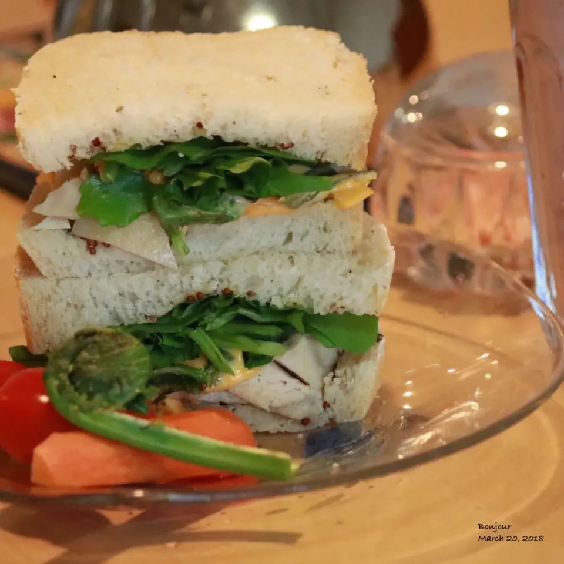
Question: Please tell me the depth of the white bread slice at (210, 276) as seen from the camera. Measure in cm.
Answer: approx. 28.6 centimeters

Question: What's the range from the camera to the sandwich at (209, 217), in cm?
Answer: approx. 27.6 centimeters

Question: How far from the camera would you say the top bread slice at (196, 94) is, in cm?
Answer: approx. 27.5 centimeters

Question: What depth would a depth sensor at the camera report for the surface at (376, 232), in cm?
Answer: approx. 30.5 centimeters

